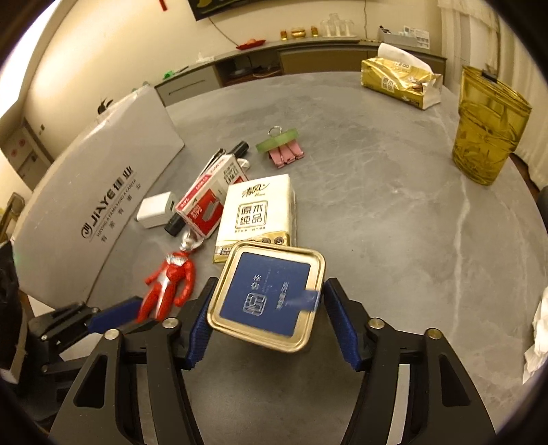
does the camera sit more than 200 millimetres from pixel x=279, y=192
No
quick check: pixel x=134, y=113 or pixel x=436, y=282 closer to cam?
Pixel x=436, y=282
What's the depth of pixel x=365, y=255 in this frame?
Around 138 millimetres
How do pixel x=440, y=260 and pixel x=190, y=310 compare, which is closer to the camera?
Pixel x=190, y=310
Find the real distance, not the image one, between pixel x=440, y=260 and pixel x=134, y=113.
Around 347 millimetres
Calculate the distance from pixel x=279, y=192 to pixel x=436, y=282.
Around 134 millimetres
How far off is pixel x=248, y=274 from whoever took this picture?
Around 93 millimetres
